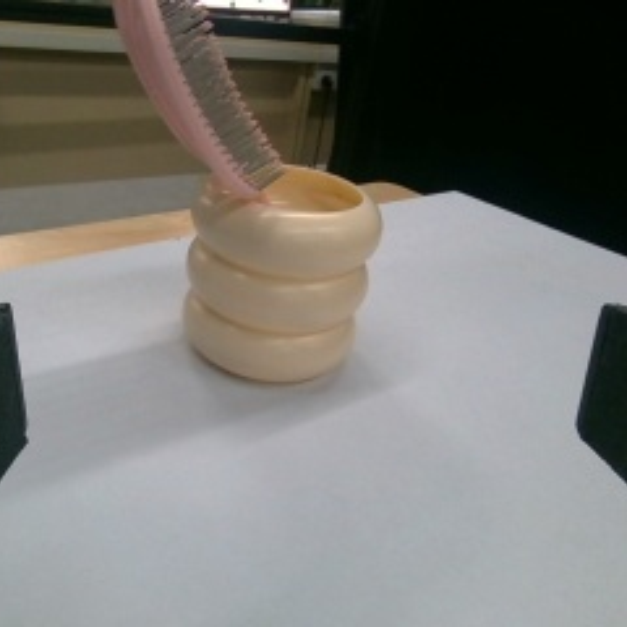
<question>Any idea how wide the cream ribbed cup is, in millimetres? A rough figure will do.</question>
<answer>To fit around the cream ribbed cup, the fingers should spread 96 millimeters.</answer>
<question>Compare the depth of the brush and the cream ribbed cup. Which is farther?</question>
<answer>Depth comparison of the brush and the cream ribbed cup: the farther is the cream ribbed cup.</answer>
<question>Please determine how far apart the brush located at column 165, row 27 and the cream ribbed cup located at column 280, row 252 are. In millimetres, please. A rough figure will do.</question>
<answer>The cream ribbed cup located at column 280, row 252 lies at a distance from the brush located at column 165, row 27 of about 109 millimeters.</answer>
